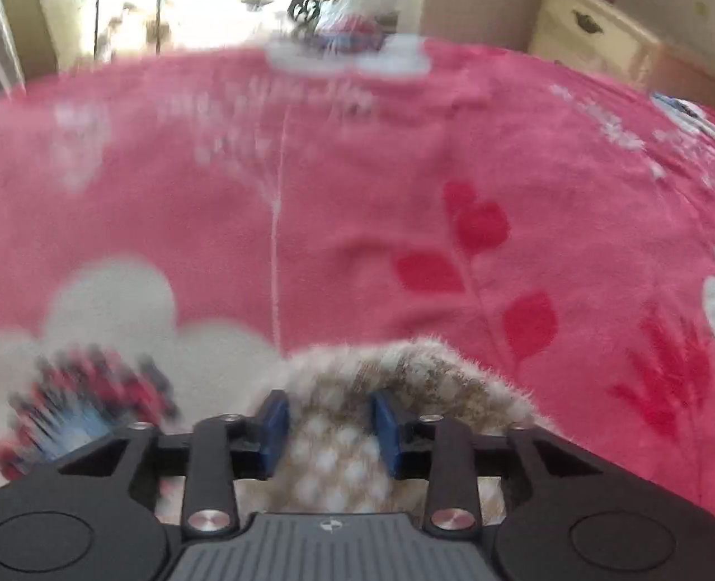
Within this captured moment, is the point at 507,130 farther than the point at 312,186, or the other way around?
the point at 507,130

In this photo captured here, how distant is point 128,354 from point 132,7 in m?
2.595

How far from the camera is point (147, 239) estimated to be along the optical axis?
28.0 centimetres

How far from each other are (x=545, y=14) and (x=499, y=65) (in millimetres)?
893

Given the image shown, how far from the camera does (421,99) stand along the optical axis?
16.29 inches

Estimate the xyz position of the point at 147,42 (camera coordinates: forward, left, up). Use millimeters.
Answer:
(1575, 984, 1213)

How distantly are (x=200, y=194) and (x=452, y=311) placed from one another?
8.26 inches

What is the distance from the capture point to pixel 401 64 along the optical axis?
458 millimetres

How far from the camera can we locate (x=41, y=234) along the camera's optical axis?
10.81 inches

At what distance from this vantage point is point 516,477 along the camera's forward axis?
0.241ft

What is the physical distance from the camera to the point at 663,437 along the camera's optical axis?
22.7 cm

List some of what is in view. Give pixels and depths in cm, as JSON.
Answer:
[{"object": "cream nightstand", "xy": [610, 34], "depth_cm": 79.9}, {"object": "bedspread", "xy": [335, 197], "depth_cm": 32.2}, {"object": "garment", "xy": [391, 370], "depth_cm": 13.7}]

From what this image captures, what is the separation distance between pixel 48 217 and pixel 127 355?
17.1 centimetres

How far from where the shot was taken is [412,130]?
380mm

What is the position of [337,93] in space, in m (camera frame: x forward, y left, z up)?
(0.403, 0.019, 0.205)

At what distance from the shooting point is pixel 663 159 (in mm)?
432

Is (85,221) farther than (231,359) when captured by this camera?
Yes

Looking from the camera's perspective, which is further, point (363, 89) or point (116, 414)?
point (363, 89)
